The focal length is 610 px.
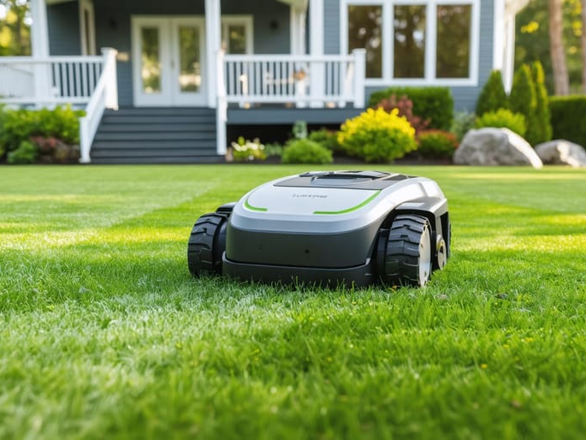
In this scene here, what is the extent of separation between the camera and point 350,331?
1920mm

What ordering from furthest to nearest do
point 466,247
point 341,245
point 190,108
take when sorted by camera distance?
1. point 190,108
2. point 466,247
3. point 341,245

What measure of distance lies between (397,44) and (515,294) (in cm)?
1756

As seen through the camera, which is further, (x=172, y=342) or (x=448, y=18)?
(x=448, y=18)

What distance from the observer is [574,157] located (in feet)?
52.6

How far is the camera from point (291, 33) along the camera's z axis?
1896cm

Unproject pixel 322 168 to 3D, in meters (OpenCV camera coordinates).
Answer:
(0.61, -1.05, 12.35)

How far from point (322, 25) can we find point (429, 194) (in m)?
15.9

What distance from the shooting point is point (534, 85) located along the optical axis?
17.6 meters

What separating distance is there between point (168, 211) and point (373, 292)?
3304 millimetres

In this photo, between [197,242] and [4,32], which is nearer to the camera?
[197,242]

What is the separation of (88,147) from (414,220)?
13251mm

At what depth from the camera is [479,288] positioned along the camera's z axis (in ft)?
8.57

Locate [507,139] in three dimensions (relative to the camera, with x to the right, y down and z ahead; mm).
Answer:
(5296, -1994, 14885)

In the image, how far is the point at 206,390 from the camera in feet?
4.74

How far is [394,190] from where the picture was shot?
2.72m

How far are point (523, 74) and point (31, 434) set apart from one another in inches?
722

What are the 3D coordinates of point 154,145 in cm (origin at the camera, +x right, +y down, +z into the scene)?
(-344, -186, 1527)

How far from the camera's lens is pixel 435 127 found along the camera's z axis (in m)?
17.0

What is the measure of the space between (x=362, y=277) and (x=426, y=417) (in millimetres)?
1140

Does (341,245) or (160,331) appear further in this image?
(341,245)

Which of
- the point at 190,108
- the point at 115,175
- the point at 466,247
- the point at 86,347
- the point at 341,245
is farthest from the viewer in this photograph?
the point at 190,108

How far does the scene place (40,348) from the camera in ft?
5.71
